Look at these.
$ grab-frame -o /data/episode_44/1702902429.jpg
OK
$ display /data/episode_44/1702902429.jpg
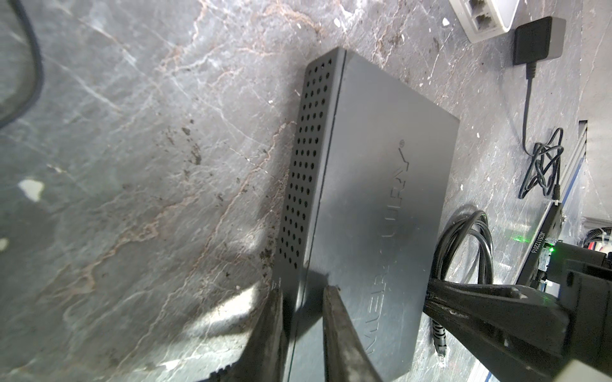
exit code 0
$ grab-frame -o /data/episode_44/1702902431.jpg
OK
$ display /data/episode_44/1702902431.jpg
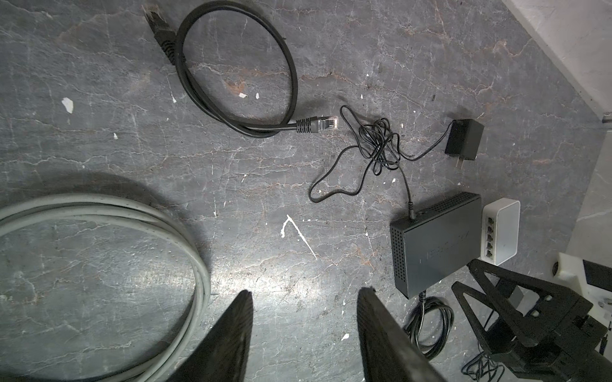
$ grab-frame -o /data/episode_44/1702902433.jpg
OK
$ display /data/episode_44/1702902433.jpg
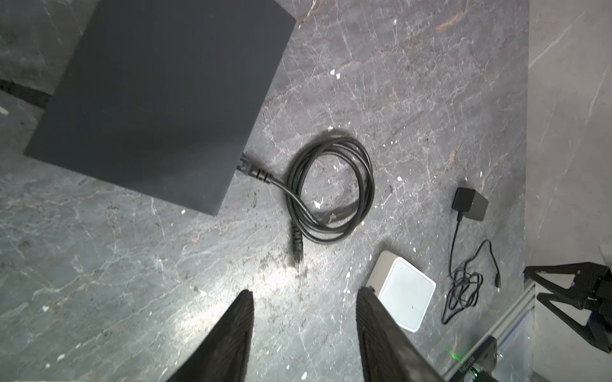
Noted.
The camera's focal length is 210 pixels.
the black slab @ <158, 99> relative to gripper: Left 9.1 centimeters, up 7.0 centimeters, forward 8.3 centimeters.
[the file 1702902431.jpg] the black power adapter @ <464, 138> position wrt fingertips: Right 22.6 centimeters, up 0.3 centimeters, forward 22.8 centimeters.
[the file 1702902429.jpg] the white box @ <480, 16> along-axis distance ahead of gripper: 13.0 centimeters.
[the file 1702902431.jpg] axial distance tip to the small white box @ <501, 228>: 23.5 centimeters.
